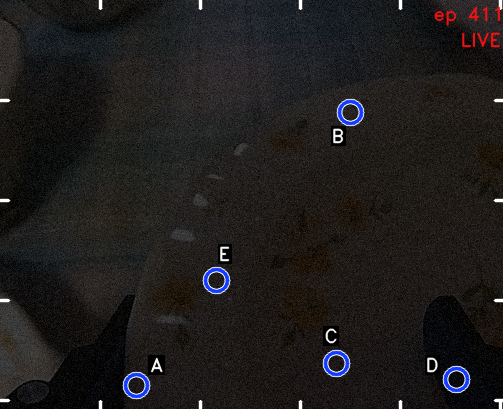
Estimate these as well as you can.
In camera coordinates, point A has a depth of 91 millimeters.
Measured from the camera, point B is 138 millimeters away.
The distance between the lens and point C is 114 millimeters.
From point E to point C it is 39 millimeters.
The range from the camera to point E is 108 millimeters.
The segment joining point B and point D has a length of 86 millimeters.
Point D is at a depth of 90 millimeters.
